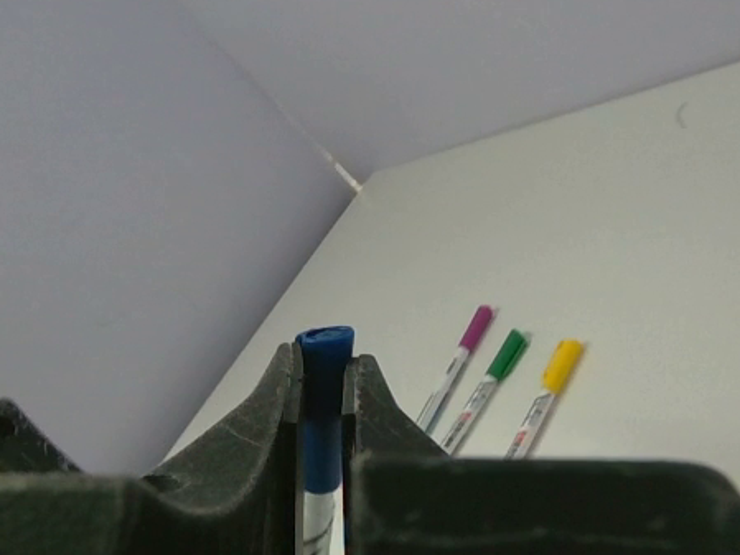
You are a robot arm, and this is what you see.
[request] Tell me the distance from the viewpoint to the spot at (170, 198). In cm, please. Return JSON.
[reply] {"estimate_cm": 82.9}
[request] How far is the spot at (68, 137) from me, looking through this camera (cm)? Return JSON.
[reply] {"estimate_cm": 76.0}
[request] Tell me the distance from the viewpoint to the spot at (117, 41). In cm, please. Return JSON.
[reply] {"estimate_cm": 80.0}
